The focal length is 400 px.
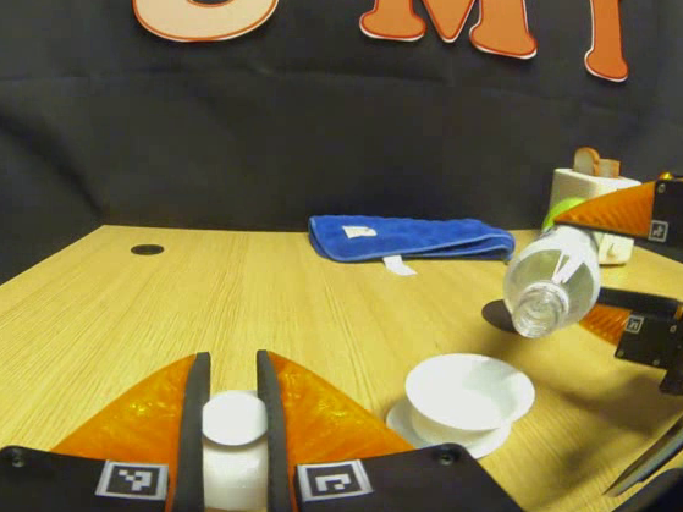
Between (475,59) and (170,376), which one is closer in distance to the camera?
(170,376)

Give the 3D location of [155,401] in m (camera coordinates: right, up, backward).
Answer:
(-0.055, -0.056, -0.109)

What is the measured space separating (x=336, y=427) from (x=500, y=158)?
723mm

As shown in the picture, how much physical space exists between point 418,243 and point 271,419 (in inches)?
22.56

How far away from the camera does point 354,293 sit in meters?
0.515

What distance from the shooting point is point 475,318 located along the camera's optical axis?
1.474 feet

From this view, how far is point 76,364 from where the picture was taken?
27.1cm

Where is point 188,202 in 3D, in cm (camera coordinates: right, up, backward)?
(-28.2, 11.1, -67.8)

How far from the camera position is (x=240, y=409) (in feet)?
0.373

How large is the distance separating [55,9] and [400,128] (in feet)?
2.282

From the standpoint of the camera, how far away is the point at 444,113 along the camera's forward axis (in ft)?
2.173

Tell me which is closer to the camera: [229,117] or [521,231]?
[229,117]

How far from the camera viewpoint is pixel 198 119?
60.5cm

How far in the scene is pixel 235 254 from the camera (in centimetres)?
61.6

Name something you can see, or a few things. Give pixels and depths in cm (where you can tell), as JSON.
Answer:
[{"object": "wooden table", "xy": [81, 331], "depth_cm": 32.3}, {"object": "open white teacup", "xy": [469, 394]}, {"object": "folded blue towel", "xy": [412, 237], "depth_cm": 66.9}, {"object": "white teacup lid", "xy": [235, 419], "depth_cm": 10.9}, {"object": "bottle", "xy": [552, 281]}]

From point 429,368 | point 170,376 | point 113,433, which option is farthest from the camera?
point 429,368

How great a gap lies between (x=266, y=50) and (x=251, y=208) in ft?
1.079

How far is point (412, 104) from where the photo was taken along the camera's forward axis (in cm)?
64.9
